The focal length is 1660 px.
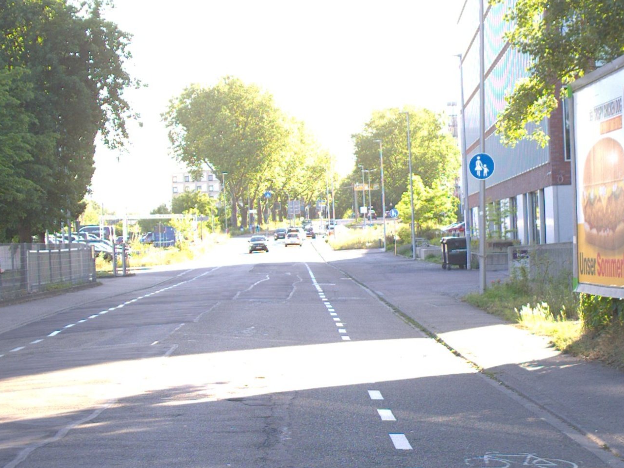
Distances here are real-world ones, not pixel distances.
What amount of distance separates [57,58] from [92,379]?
34966 millimetres

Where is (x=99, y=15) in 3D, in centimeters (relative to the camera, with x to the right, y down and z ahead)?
(-710, -726, 5578)

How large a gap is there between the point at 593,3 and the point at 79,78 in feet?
112

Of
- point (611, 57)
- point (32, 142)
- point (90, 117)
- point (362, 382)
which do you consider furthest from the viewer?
point (90, 117)

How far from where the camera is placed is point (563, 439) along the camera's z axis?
1339 centimetres

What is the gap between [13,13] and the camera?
52740 millimetres

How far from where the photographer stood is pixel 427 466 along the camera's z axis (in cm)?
1149

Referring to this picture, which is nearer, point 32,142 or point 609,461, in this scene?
point 609,461

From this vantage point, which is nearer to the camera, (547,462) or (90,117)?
(547,462)

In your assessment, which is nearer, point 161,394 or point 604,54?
point 161,394

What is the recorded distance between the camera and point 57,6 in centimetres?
5342

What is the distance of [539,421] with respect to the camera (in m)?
14.9

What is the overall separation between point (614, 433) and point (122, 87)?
148 ft

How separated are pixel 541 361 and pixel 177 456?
11.2 meters

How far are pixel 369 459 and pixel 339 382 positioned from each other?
6.88 m

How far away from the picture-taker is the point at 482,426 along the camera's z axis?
1436 centimetres

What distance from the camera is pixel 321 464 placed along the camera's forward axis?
1158 centimetres

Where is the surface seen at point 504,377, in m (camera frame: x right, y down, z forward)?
(2.32, 1.72, 20.02)

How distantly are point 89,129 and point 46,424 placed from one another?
140 ft

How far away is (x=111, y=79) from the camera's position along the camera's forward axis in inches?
2101

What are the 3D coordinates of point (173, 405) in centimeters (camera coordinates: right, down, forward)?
(-132, 162, 1580)

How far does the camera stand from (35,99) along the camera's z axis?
48369 millimetres

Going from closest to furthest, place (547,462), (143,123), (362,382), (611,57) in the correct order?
(547,462), (362,382), (611,57), (143,123)
